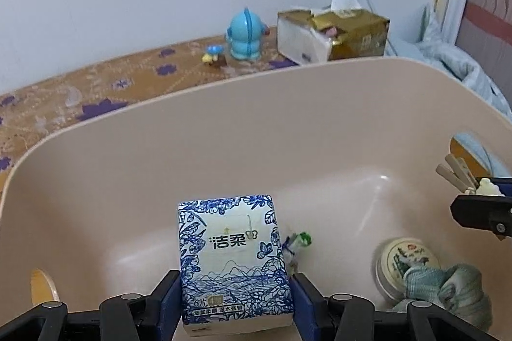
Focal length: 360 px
<question>Distance of the blue-white tissue pack from the lens?
[A] 0.146 m [B] 0.311 m [C] 0.662 m [D] 0.068 m</question>
<answer>A</answer>
<question>Ignore everything else; how wide is the blue-white tissue pack?
[A] 0.042 m [B] 0.081 m [C] 0.022 m</question>
<answer>A</answer>
<question>Please estimate how far the beige plastic bin near x=345, y=144 lies from the blue-white tissue pack near x=231, y=264.
[A] 0.177 m [B] 0.273 m</question>
<answer>A</answer>
<question>What distance separates the beige plastic bin from the camera?
[A] 0.457 m [B] 0.741 m [C] 0.174 m [D] 0.282 m</question>
<answer>D</answer>
